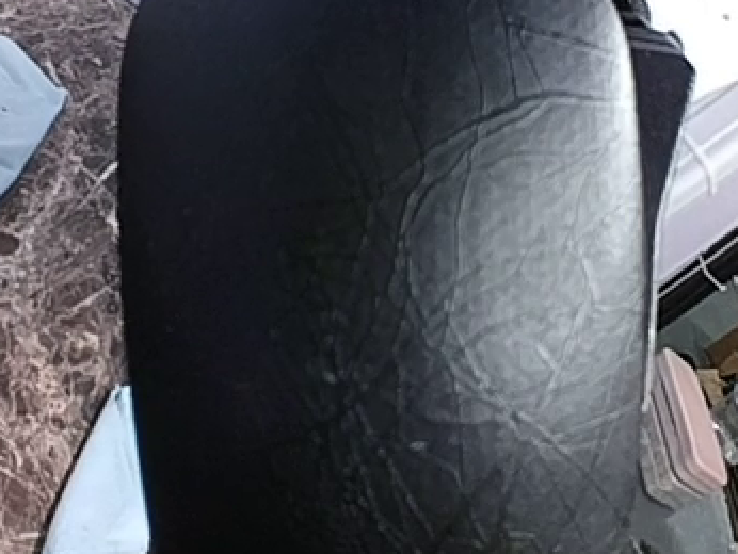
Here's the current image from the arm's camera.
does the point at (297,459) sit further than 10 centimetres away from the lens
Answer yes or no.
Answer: no
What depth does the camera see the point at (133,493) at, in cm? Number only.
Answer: 32.1
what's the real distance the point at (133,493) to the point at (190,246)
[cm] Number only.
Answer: 28.6
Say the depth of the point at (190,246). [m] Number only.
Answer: 0.072
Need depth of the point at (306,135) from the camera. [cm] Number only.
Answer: 7.1
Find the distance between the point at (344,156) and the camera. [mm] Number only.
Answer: 71
